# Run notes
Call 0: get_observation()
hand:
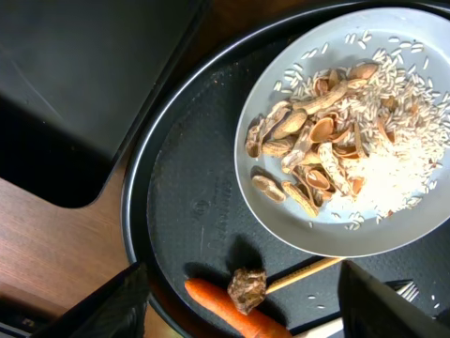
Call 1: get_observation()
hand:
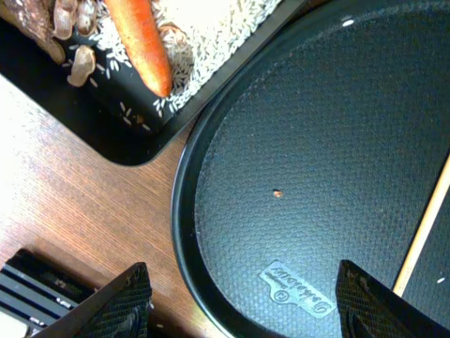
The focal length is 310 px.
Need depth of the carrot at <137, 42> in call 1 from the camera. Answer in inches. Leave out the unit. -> 7.4
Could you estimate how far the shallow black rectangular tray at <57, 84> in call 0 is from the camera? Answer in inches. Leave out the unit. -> 8.9
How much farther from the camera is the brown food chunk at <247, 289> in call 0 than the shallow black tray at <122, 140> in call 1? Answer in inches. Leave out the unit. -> 1.8
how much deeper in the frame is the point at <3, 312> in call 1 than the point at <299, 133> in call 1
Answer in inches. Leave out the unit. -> 3.0
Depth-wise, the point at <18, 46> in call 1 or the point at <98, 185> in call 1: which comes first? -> point at <18, 46> in call 1
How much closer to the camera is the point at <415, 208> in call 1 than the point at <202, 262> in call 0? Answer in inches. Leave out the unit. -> 1.8
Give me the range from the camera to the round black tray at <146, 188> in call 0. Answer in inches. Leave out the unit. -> 9.9
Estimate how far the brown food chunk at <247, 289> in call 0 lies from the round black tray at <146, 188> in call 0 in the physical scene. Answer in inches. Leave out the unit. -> 4.9
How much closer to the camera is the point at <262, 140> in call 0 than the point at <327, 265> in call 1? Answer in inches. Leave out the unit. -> 1.9
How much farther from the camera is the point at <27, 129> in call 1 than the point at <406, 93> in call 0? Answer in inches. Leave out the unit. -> 1.7
